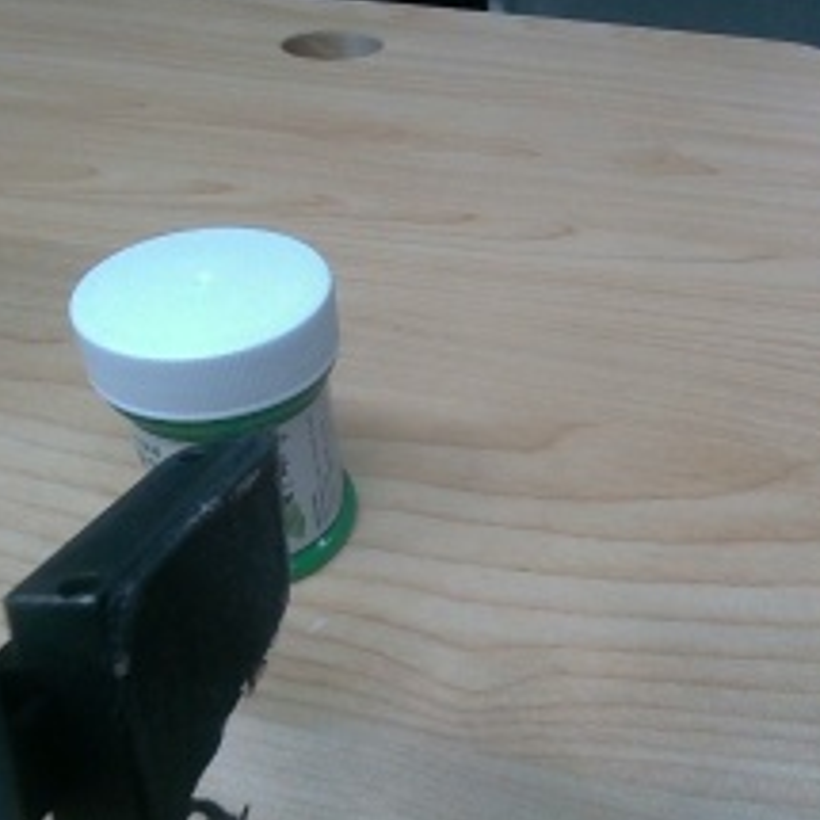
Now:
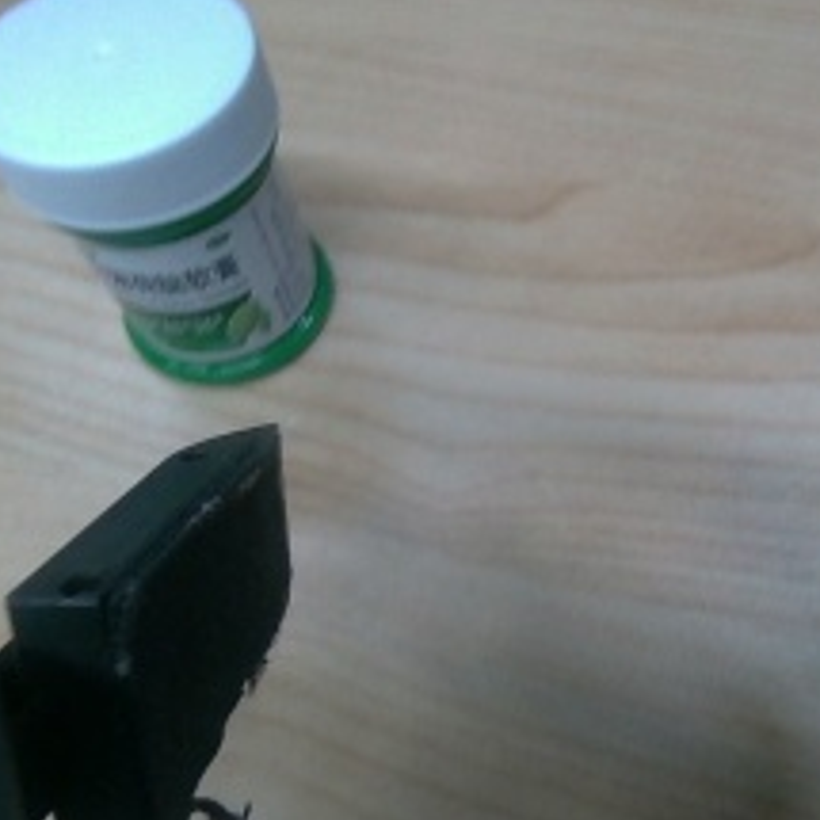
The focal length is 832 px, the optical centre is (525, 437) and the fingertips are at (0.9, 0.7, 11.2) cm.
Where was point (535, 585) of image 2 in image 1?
[567, 778]
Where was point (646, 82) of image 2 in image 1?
[625, 347]
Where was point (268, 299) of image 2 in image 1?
[306, 504]
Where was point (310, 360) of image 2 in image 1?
[335, 568]
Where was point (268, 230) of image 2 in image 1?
[317, 438]
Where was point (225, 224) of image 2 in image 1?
[284, 426]
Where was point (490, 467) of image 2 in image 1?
[514, 664]
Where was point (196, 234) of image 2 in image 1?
[257, 431]
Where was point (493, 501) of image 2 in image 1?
[520, 697]
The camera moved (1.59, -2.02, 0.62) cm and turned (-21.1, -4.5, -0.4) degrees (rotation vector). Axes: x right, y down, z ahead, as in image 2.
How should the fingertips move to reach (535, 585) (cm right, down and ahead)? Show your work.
Match in image 1: (567, 778)
Lens distortion: small
Corrected for the turn = (567, 778) rotated by (21.1, 4.5, 0.4) degrees = (627, 456)
Shift in y = 456 − 585 = -129 px
Pixels from centre = 456 − 437 = 19 px
Depth = (focal length × move down − pixels from centre × move ahead) / shift = (832 × (-2.02) − 19 × 0.62) / (-129) = (-1680.64 − 11.78) / (-129) = -1692.42 / (-129) = 13.1 cm
Right of the camera = (x − centre x) × depth / focal length = (535 − 525) × 13.1 / 832 = 0.2 cm
Down from the camera = (y − centre y) × depth / focal length = (585 − 437) × 13.1 / 832 = 2.3 cm
Offset = (right, down, depth) − fingertips = (0.2, 2.3, 13.1) − (0.9, 0.7, 11.2) = (-0.7, 1.6, 1.9) cm
Is that point where the fingertips would close? no
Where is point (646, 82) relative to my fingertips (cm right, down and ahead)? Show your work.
Match in image 1: (625, 347)
Lens distortion: small
Corrected for the turn = (625, 347) rotated by (21.1, 4.5, 0.4) degrees = (711, 5)
Shift in y = 5 − 82 = -77 px
Pixels from centre = 5 − 437 = -432 px
Depth = (focal length × move down − pixels from centre × move ahead) / shift = (832 × (-2.02) − (-432) × 0.62) / (-77) = (-1680.64 − (-267.84)) / (-77) = -1412.8 / (-77) = 18.3 cm
Right of the camera = (x − centre x) × depth / focal length = (646 − 525) × 18.3 / 832 = 2.7 cm
Down from the camera = (y − centre y) × depth / focal length = (82 − 437) × 18.3 / 832 = -7.8 cm
Offset = (right, down, depth) − fingertips = (2.7, -7.8, 18.3) − (0.9, 0.7, 11.2) = (1.8, -8.5, 7.1) cm
Is that point where the fingertips would close? no
